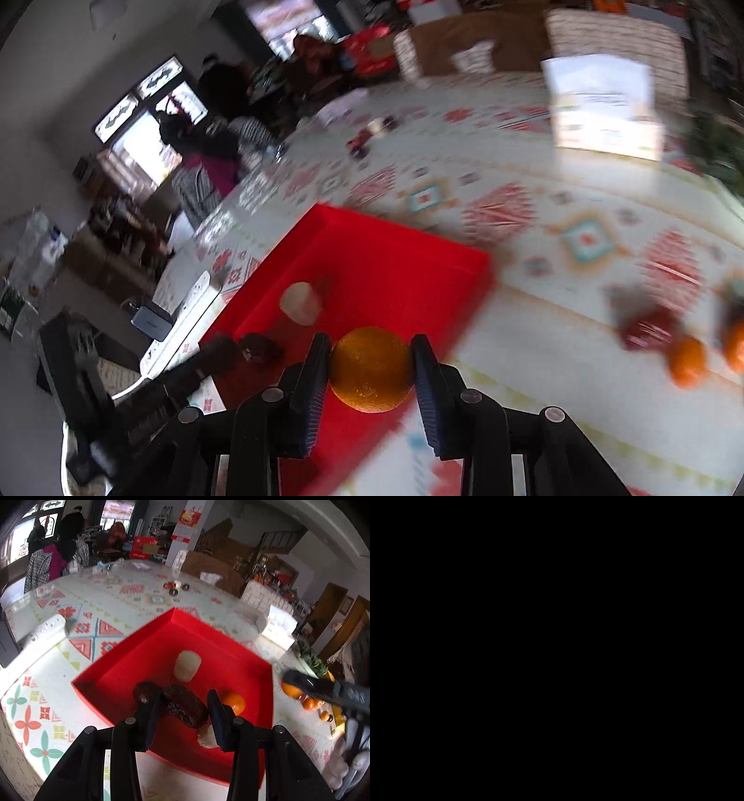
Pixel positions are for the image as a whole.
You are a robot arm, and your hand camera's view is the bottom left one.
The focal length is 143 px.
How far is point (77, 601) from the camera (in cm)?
25.2
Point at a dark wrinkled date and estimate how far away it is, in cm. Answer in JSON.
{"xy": [185, 707], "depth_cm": 10.5}
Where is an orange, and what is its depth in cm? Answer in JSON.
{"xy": [290, 691], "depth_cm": 13.9}
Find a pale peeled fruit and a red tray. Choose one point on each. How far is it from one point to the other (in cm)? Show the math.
Pale peeled fruit: at (186, 667), depth ≈ 18.2 cm
Red tray: at (130, 659), depth ≈ 19.5 cm
Gap across the image ≈ 8.2 cm
Depth gap = 19.5 - 18.2 = 1.3 cm
Total distance = √(gap across the image² + depth gap²) = √(8.2² + 1.3²) = 8.3 cm
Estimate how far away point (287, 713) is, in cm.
22.2
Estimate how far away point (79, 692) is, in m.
0.107
